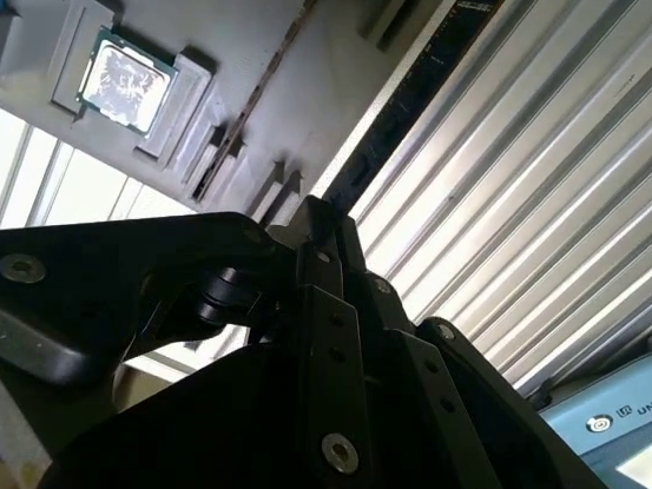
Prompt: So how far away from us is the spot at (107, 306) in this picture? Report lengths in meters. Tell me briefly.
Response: Estimated at 0.072 m.

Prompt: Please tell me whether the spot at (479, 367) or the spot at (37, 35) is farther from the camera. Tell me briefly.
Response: Probably the spot at (37, 35).

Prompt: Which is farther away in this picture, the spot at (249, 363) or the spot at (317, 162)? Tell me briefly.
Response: Probably the spot at (317, 162).

